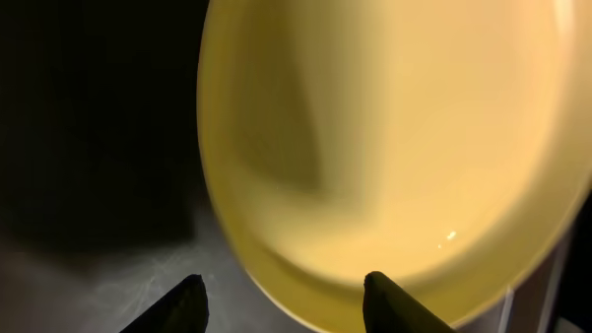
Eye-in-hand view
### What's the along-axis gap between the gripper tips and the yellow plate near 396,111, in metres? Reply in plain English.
The forward distance from the fingertips along the tool axis to the yellow plate near 396,111 is 0.050 m.

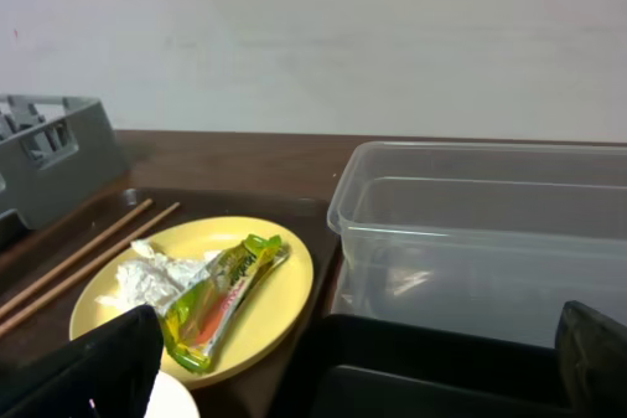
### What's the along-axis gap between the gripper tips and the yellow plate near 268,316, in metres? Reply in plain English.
The forward distance from the fingertips along the tool axis to the yellow plate near 268,316 is 0.173 m.

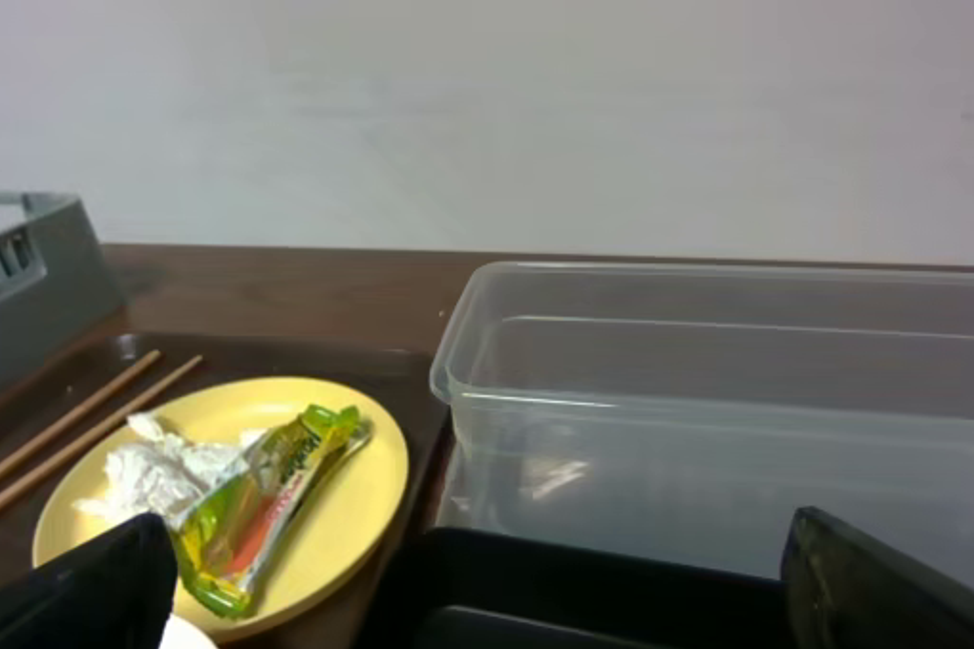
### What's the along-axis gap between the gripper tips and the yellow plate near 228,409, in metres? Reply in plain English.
The forward distance from the fingertips along the tool axis to the yellow plate near 228,409 is 0.270 m.

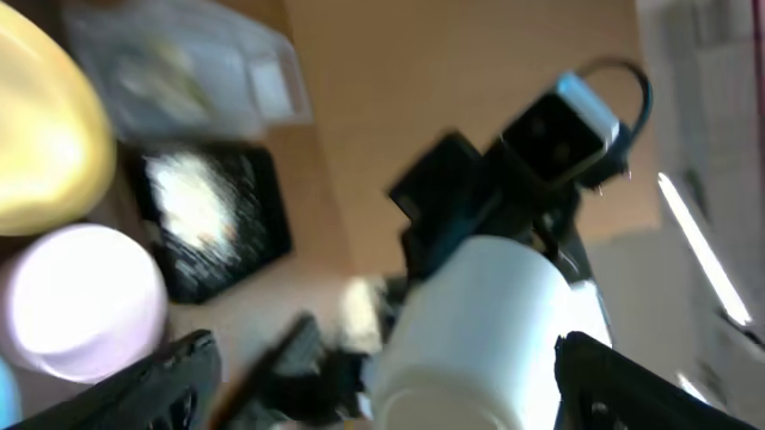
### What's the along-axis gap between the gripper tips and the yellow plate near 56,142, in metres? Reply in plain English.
The forward distance from the fingertips along the tool axis to the yellow plate near 56,142 is 0.264 m.

